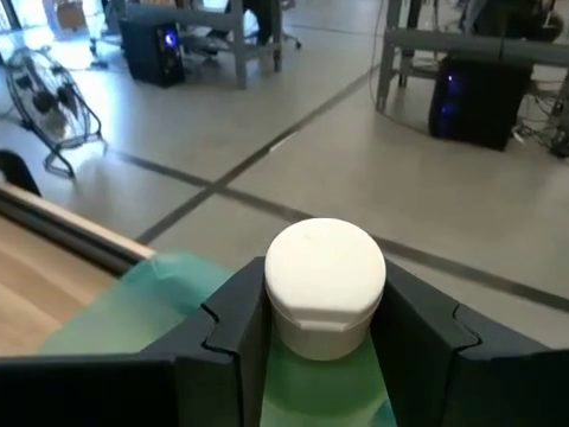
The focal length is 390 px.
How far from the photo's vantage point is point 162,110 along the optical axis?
2788 millimetres

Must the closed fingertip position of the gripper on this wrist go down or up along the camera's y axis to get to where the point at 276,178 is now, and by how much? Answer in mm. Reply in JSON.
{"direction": "up", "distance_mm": 205}

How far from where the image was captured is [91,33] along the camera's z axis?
13.205 feet

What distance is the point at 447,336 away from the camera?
0.064m

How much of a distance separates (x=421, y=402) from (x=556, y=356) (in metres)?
0.036

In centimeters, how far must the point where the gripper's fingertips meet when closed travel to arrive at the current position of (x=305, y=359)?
2.4

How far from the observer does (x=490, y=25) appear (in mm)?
2350

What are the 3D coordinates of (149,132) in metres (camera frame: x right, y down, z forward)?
(-0.882, -0.533, 2.526)

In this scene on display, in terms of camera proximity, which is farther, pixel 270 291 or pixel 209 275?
pixel 209 275

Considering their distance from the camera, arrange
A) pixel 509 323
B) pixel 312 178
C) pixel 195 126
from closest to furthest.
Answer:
pixel 509 323, pixel 312 178, pixel 195 126

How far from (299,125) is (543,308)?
176.1 centimetres

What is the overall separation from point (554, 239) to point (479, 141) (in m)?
0.850

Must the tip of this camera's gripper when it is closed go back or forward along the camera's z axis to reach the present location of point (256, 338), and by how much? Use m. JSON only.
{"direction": "back", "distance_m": 0.033}

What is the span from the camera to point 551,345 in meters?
1.241

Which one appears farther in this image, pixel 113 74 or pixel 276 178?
pixel 113 74

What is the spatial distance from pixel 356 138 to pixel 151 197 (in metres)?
1.289

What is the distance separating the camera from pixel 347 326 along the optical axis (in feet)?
0.269

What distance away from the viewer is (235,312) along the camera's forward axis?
2.82 inches

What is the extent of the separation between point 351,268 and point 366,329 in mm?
15

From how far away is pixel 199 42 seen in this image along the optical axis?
3.215 meters

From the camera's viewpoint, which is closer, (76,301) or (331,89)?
(76,301)

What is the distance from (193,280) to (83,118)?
239.3cm

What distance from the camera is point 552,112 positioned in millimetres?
2366

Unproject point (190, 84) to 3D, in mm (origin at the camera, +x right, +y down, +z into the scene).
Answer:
(-787, -1074, 3207)

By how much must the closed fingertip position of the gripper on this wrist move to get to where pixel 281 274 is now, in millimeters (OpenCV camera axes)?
(-13, -4, -23)

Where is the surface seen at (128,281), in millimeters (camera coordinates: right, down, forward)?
(-96, 42, 239)

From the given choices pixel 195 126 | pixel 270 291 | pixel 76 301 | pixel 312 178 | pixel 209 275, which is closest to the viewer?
pixel 270 291
